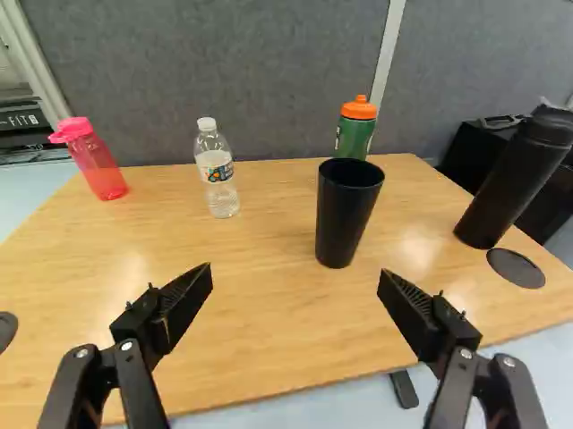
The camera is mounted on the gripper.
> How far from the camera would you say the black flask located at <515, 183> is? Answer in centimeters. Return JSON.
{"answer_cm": 32}
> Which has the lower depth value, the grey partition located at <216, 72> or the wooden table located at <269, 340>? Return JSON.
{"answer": "wooden table"}
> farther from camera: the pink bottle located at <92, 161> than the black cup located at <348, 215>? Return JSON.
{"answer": true}
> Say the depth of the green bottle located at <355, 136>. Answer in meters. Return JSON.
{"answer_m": 0.42}
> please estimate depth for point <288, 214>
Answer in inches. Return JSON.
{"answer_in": 19}
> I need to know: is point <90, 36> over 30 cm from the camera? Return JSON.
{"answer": true}
